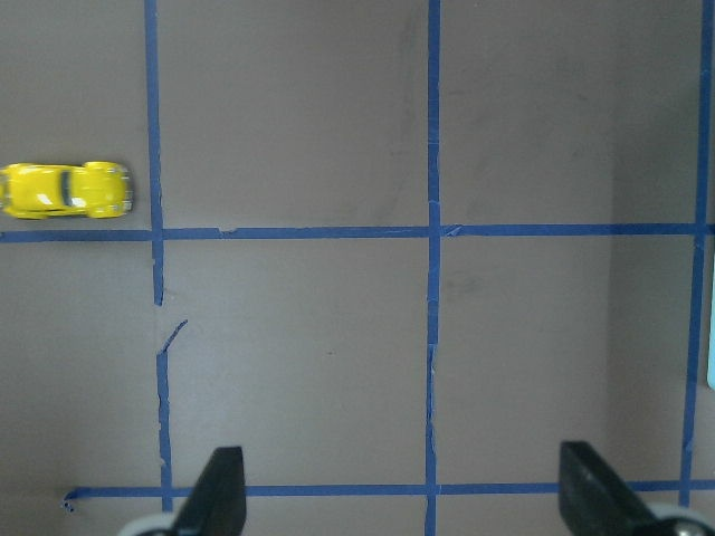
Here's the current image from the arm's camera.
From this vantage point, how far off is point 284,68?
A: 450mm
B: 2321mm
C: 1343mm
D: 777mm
A: 450mm

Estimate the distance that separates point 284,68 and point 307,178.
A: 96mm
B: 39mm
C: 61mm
A: 96mm

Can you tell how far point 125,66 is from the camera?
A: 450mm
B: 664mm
A: 450mm

